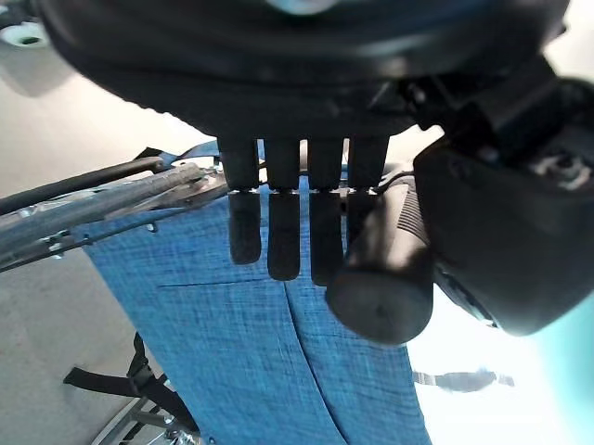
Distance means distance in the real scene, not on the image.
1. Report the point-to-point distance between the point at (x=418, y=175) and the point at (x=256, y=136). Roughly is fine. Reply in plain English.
Best guess: 4 cm.
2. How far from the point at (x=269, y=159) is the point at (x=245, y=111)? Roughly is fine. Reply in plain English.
Somewhere around 5 cm.
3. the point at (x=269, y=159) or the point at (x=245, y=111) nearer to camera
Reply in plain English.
It looks like the point at (x=245, y=111) is nearer.
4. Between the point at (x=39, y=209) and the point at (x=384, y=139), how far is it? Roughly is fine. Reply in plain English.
28 cm or so.
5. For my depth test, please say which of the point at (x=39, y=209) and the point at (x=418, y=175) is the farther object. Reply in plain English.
The point at (x=39, y=209) lies farther out.
